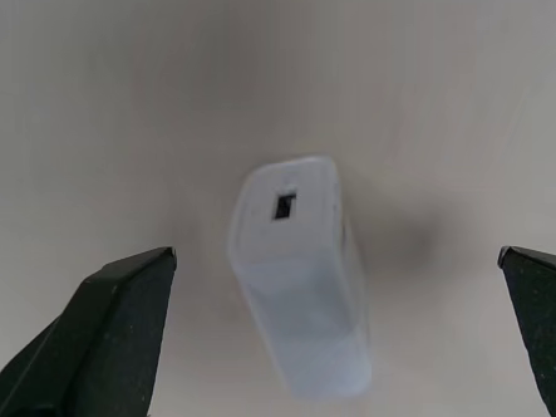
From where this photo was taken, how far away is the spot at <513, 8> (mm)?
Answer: 91 mm
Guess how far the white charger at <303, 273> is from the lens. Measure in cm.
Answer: 9.2 cm
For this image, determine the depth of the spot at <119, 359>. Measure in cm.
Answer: 7.3 cm
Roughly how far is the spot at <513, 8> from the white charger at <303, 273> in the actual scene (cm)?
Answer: 6.3 cm
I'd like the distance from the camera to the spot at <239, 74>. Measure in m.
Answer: 0.102 m
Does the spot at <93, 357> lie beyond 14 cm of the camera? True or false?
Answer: false
